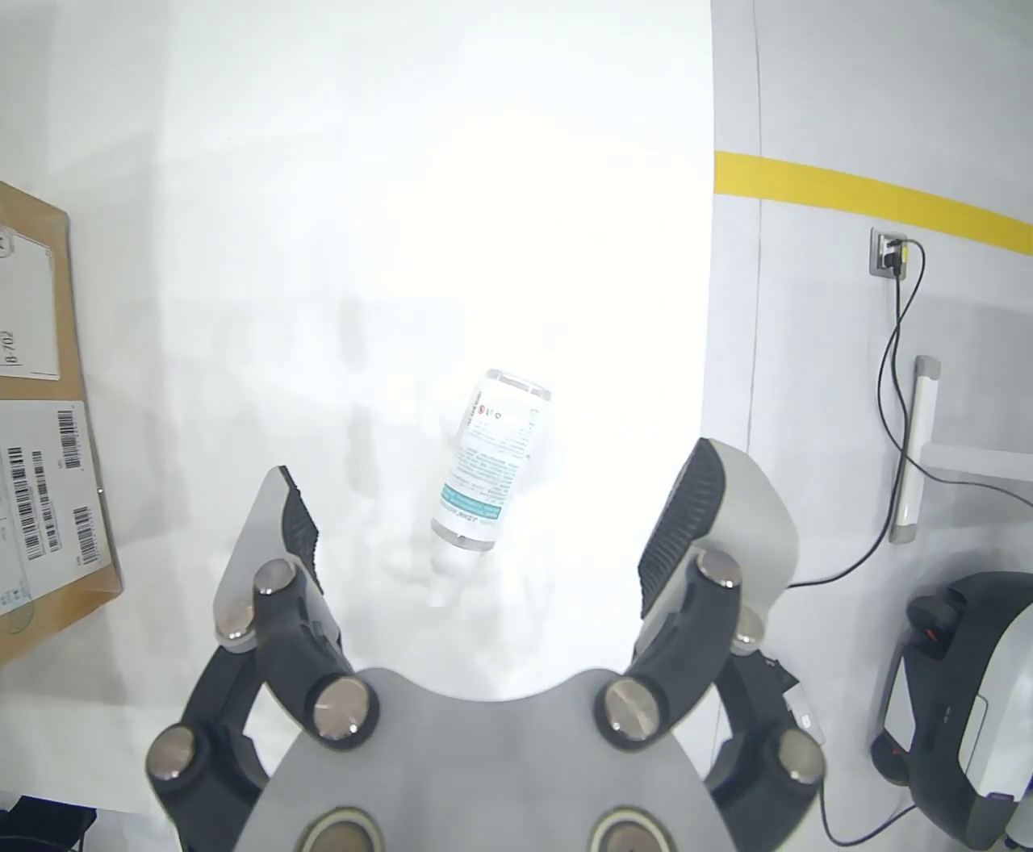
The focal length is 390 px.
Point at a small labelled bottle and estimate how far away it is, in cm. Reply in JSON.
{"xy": [503, 421], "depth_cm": 20.2}
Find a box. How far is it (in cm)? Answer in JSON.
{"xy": [77, 560], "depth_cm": 20.7}
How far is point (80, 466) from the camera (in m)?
0.214
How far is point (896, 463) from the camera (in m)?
0.908
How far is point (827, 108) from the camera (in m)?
0.897
